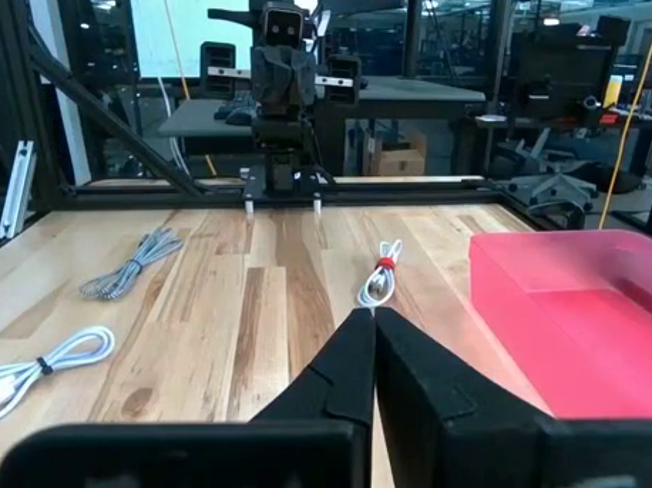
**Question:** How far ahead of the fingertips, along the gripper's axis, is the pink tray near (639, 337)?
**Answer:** 27.0 centimeters

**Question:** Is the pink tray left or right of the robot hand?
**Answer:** right

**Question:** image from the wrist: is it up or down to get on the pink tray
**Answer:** down

